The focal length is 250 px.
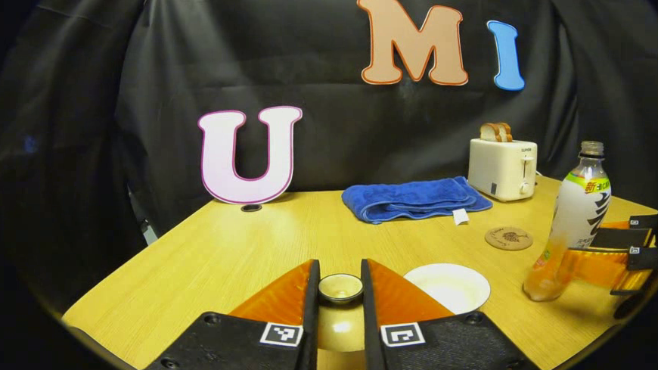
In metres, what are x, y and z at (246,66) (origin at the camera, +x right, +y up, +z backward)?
(-0.264, 0.403, -0.635)

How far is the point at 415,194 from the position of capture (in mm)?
611

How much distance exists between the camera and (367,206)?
1.723ft

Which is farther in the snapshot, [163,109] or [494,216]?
[163,109]

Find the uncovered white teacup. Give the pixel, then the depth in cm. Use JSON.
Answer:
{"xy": [446, 287], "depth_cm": 21.2}

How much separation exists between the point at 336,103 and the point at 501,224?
585mm

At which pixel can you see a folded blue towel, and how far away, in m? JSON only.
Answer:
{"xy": [414, 200], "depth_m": 0.572}

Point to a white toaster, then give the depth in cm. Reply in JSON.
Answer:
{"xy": [503, 166], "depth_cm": 53.7}

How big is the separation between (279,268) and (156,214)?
0.643m

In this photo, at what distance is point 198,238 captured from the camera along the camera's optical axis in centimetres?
41.4

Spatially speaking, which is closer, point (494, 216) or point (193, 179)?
point (494, 216)

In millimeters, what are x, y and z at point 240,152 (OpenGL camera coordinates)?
(-275, 108, -712)

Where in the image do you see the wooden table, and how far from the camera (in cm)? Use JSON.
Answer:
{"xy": [221, 258], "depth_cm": 34.9}

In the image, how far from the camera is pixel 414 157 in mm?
775

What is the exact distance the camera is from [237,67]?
0.634 metres

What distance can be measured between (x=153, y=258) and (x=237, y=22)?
768mm

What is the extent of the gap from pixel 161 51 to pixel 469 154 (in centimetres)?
117.3

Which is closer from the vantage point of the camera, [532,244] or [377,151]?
[532,244]

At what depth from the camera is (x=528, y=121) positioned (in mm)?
728

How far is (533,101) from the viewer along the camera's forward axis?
70.1 cm

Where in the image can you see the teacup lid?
(340,330)

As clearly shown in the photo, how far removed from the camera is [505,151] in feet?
1.704
